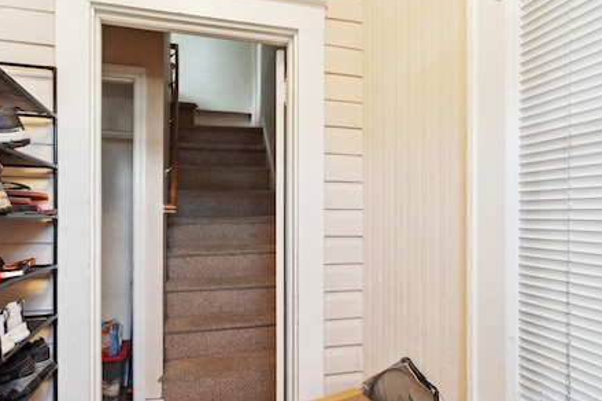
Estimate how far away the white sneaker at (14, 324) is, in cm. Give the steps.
Opposite edges: (11, 301), (19, 342)
True size across the line of sight ≈ 12.5 cm
Size in the image = √((19 − 11)² + (342 − 301)²) = 42 px
Focal length ≈ 390 px
Distance = focal length × true size / size in the image = 390 × 12.5 / 42 = 116.1 cm
